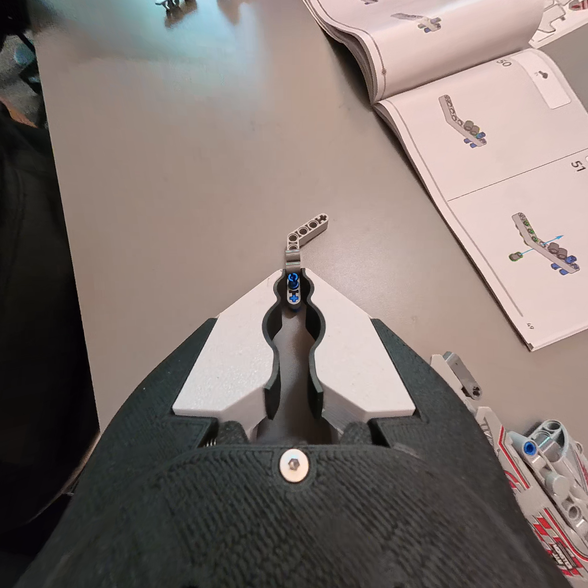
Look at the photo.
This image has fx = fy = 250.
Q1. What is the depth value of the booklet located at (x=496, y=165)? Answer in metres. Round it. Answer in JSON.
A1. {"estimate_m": 0.17}

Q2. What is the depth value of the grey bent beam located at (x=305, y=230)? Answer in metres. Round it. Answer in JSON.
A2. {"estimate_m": 0.16}

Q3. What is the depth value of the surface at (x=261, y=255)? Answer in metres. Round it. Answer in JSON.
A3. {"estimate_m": 0.16}

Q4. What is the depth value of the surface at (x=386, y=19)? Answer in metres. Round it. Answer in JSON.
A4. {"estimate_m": 0.19}

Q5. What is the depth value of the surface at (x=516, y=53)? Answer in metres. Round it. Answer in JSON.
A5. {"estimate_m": 0.18}

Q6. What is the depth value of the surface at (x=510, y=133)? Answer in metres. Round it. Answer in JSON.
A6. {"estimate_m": 0.17}

